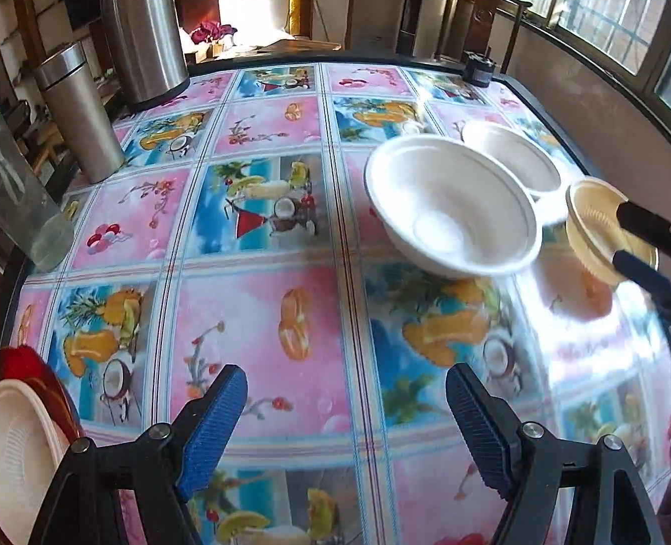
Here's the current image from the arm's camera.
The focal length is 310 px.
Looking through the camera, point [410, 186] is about 26.5 centimetres away.
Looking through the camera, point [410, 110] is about 38.7 centimetres away.
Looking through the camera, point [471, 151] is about 25.4 centimetres away.
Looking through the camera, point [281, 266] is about 24.1 centimetres away.
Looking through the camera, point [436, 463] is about 16.7 centimetres away.
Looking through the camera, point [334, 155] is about 31.5 centimetres away.
